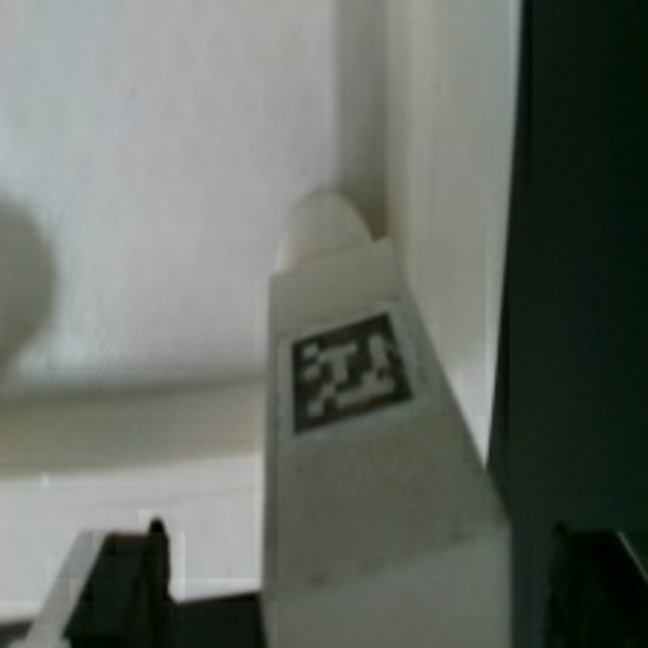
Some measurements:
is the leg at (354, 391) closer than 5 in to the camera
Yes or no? yes
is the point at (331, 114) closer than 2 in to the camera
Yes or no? no
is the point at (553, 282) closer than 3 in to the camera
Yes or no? no
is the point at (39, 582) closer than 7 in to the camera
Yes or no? yes
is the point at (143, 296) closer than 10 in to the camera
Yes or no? yes
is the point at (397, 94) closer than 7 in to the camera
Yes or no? yes
